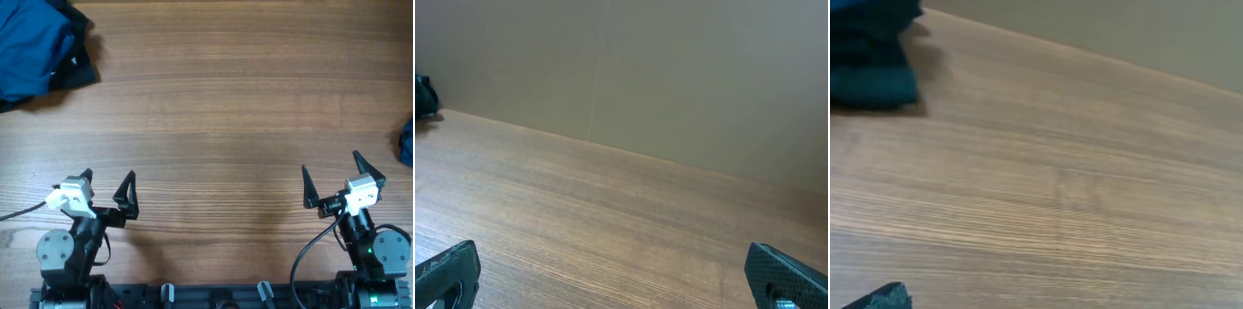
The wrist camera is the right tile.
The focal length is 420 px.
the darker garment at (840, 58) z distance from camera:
38cm
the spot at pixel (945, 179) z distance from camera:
35cm
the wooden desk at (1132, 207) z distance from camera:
37cm
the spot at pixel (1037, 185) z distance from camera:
37cm
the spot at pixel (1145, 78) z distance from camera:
59cm
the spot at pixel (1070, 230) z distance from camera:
33cm
